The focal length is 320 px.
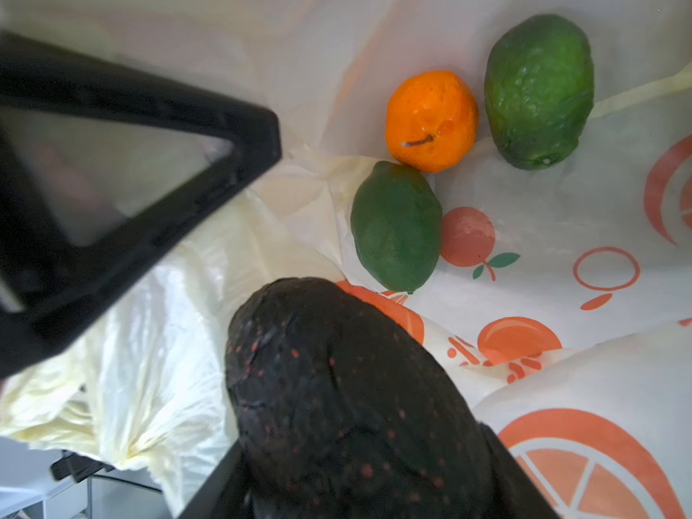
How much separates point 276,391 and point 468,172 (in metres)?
0.207

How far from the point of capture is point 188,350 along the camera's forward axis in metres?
0.114

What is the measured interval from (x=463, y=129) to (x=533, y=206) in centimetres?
7.0

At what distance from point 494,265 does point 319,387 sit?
0.641 feet

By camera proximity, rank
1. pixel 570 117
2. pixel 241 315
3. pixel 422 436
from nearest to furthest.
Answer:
pixel 422 436, pixel 241 315, pixel 570 117

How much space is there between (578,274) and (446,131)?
0.124 metres

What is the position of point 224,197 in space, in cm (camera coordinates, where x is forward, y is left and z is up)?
(10.0, 3.6, 1.8)

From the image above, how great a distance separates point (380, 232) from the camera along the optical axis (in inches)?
8.06

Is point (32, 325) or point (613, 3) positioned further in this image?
point (613, 3)

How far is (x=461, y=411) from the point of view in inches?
2.80

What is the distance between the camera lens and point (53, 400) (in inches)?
4.37

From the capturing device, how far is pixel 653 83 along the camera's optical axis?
168 millimetres

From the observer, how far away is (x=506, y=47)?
0.164 metres

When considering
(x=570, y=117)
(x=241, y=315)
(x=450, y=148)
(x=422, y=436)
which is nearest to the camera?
(x=422, y=436)

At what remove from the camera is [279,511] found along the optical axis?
66 mm

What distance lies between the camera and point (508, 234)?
0.714 feet

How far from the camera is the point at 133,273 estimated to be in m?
0.091

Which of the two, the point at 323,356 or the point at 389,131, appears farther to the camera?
the point at 389,131

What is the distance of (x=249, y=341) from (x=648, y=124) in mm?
240

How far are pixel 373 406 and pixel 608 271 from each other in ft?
0.673

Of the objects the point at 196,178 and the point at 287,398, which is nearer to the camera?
the point at 287,398

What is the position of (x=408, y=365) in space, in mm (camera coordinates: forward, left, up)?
(73, -15, -23)

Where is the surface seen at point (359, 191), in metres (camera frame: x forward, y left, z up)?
(0.223, -0.010, 0.044)
